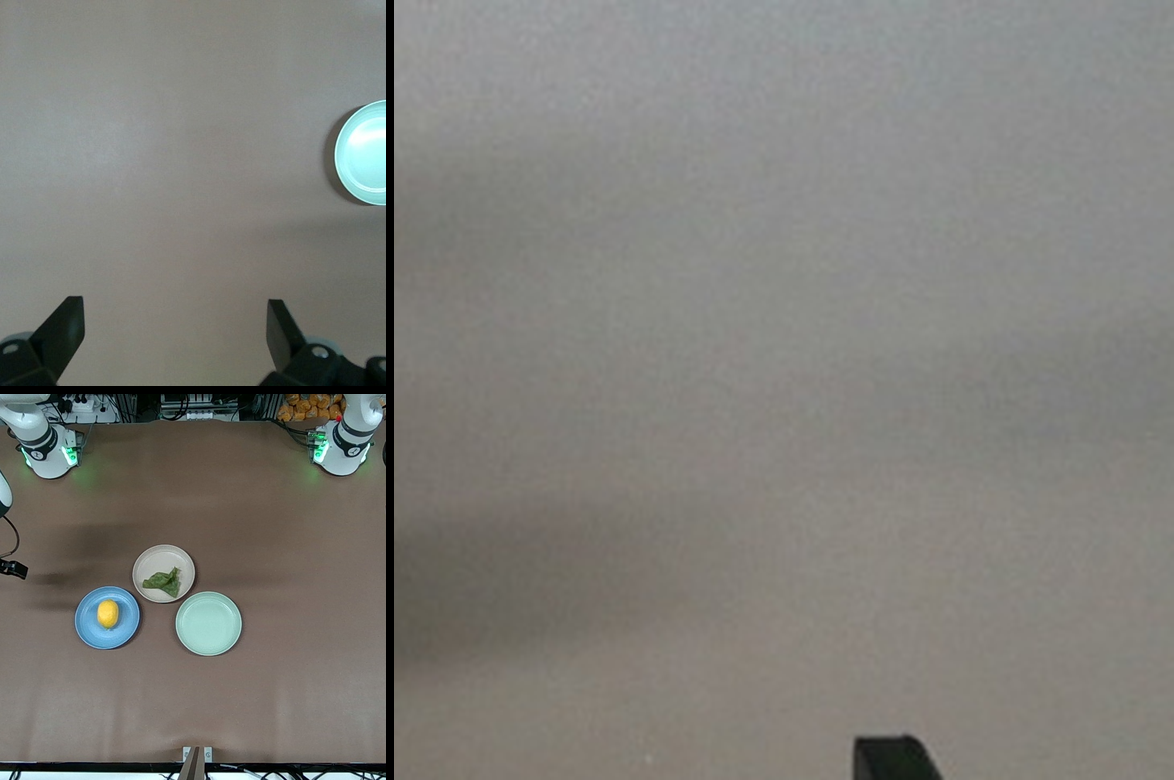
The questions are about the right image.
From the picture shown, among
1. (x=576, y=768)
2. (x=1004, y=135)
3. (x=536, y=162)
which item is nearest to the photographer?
(x=536, y=162)

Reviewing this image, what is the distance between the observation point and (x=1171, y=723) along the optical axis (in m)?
0.354

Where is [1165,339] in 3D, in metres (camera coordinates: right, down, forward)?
(0.086, -0.013, 0.323)

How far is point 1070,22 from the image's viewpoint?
0.297 m

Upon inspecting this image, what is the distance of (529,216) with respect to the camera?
0.283 m

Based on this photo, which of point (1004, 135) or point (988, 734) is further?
point (988, 734)

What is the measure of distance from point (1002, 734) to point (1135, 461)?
0.075m

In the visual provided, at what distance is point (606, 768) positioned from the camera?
325mm

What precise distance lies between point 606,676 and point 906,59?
0.159 m

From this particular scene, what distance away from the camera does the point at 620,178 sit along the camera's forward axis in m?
0.285

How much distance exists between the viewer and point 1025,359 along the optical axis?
12.50 inches

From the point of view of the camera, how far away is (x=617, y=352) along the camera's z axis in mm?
296

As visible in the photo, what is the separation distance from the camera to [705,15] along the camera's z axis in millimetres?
279

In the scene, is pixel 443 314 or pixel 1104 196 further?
pixel 1104 196

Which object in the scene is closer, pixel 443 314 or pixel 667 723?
pixel 443 314

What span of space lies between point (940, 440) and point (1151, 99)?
90mm

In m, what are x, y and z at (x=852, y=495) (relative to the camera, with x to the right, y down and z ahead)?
(0.015, 0.024, 0.318)

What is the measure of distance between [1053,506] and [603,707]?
0.384ft

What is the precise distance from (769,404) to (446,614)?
9.0 cm

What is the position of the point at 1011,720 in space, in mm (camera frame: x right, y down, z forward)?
(54, 80, 344)

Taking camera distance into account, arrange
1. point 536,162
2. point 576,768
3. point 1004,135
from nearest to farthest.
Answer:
point 536,162 < point 1004,135 < point 576,768

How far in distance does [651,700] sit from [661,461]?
60mm

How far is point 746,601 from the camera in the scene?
320 millimetres
